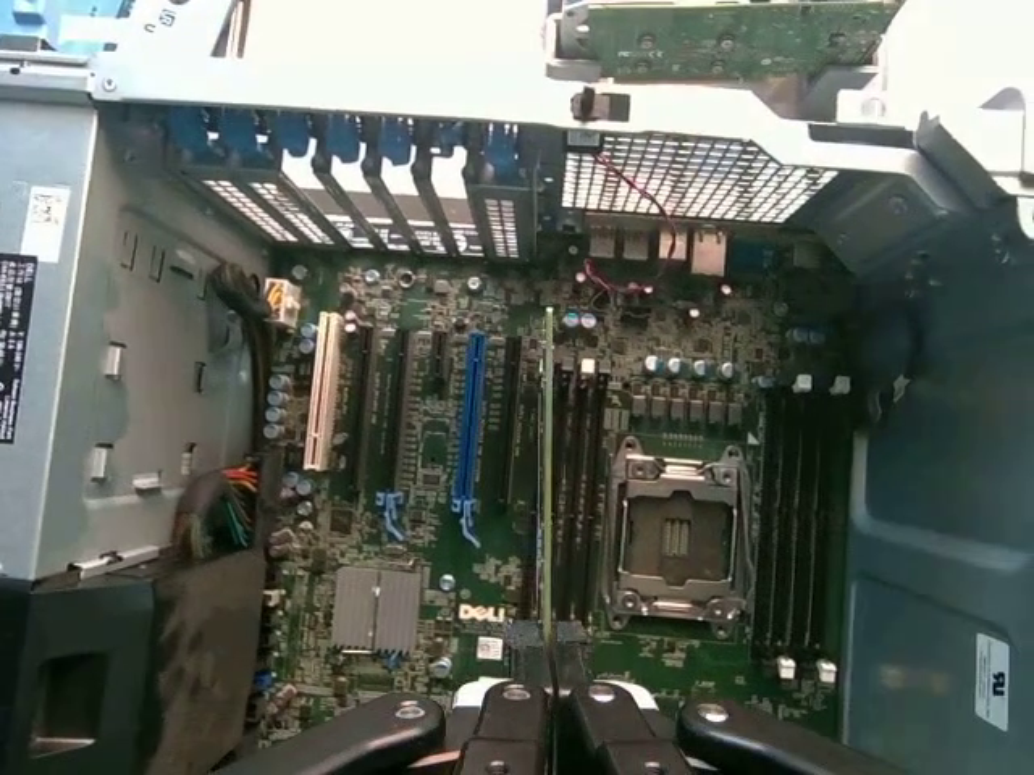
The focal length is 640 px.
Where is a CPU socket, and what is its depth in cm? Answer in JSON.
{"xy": [676, 552], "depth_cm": 33.9}
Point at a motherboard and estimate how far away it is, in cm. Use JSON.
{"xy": [684, 493], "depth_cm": 34.1}
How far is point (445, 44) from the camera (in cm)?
38.7
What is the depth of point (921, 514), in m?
0.279
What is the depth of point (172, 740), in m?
0.250
